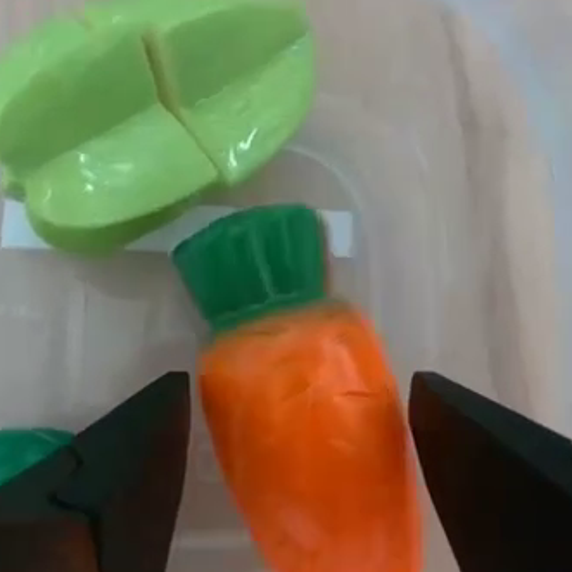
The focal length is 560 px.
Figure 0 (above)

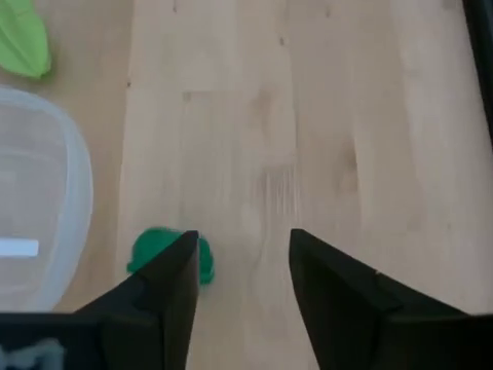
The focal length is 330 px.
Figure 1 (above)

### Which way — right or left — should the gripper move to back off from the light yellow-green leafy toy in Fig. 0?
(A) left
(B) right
B

